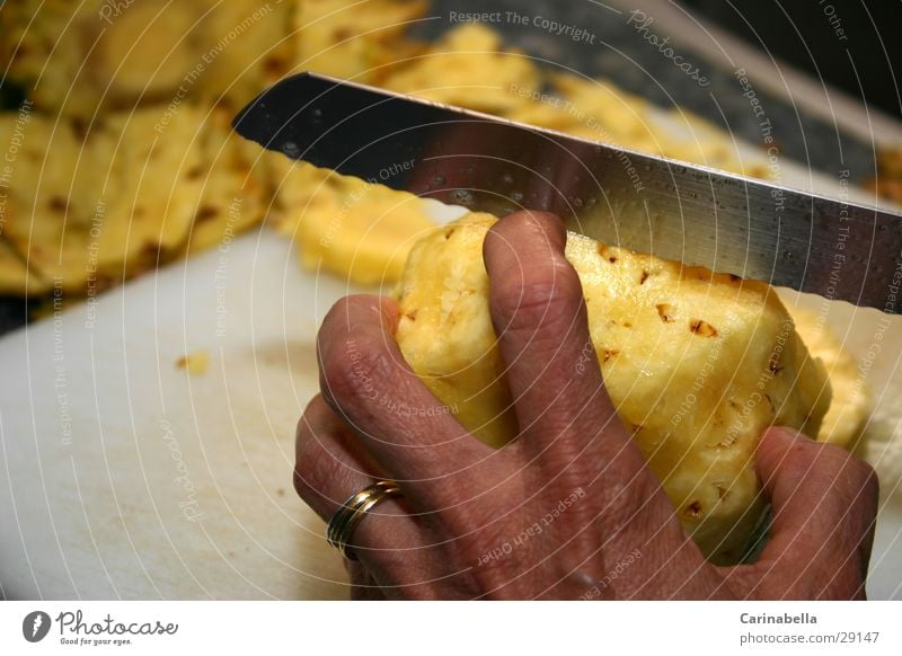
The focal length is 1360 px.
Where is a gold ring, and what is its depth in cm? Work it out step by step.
Position in the image: (356, 514)
Edge pixels: (330, 543), (388, 480)
Span in the image = √((388 − 330)² + (543 − 480)²) = 86 px
Actual span ≈ 2.2 cm
Depth = focal length × actual span ÷ span in the image = 1360 × 2.2 ÷ 86 = 34.8 cm
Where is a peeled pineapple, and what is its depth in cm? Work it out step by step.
Position in the image: (647, 360)
Edge pixels: (404, 282), (816, 431)
Span in the image = √((816 − 404)² + (431 − 282)²) = 438 px
Actual span ≈ 11.1 cm
Depth = focal length × actual span ÷ span in the image = 1360 × 11.1 ÷ 438 = 34.5 cm
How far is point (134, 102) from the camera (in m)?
0.422
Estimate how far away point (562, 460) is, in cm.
31.7
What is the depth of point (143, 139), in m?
0.425
